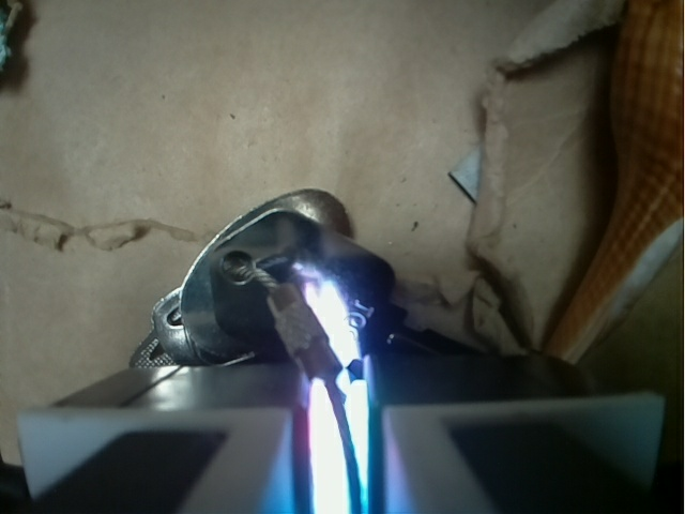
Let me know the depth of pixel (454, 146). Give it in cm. 6.1 centimetres
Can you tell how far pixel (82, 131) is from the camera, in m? 0.064 metres
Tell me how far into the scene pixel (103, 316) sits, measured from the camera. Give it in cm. 6.5 centimetres
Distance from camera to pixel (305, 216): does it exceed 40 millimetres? yes
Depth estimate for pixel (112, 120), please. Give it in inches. 2.5 inches
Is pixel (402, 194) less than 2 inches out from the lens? no
